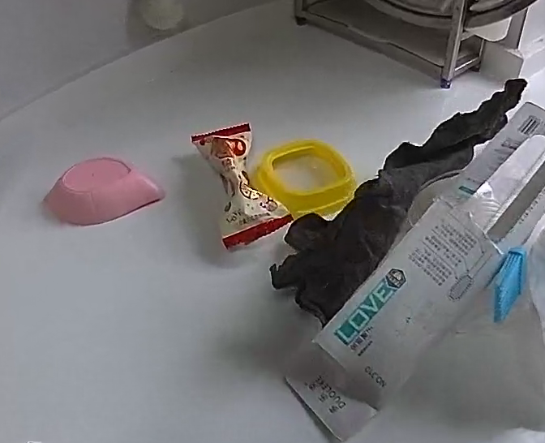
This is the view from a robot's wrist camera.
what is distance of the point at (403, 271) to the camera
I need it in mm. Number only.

258

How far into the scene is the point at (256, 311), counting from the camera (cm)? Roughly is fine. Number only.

30

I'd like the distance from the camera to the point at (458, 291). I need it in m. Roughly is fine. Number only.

0.25

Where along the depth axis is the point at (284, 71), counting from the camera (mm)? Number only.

512

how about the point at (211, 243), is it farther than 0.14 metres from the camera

Yes.

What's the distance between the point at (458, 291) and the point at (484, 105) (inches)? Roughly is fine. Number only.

4

